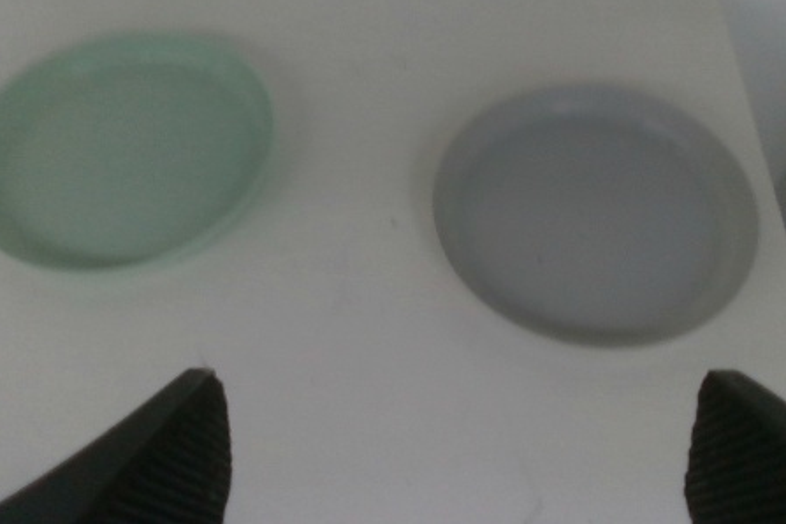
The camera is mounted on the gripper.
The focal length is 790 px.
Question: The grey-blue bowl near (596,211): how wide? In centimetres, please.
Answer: 19.0cm, roughly.

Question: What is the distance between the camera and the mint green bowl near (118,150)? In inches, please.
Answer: I'd say 19.7in.

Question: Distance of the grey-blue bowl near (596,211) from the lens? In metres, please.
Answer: 0.475m or so.

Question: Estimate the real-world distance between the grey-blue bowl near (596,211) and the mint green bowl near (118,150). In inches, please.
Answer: Looks like 11.7in.

